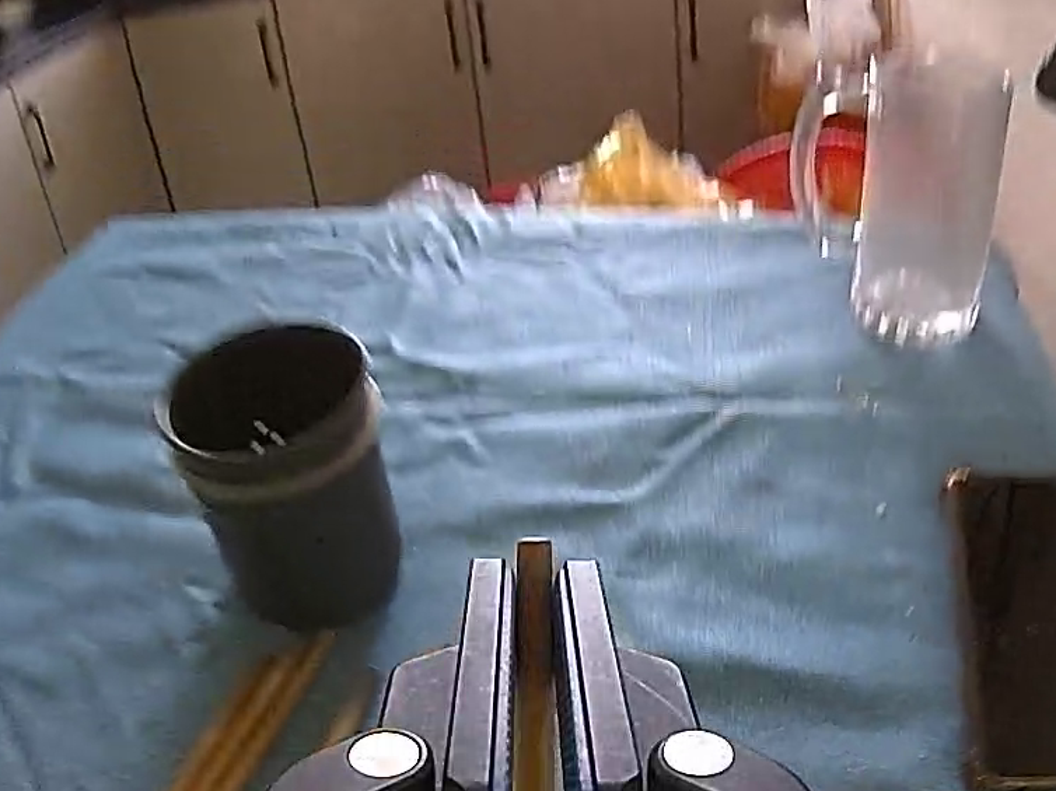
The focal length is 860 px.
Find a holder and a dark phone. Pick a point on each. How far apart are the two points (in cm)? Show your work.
Holder: at (290, 497), depth ~ 29.3 cm
Dark phone: at (1045, 630), depth ~ 28.3 cm
Gap in the image plane ~ 29.5 cm
Depth gap = 29.3 - 28.3 = 1.0 cm
Distance = sqrt(gap in the image plane**2 + depth gap**2) = sqrt(29.5**2 + 1.0**2) = 29.5 cm
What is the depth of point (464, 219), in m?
0.617
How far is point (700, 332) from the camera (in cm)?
48.4
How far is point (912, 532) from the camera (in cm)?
34.7
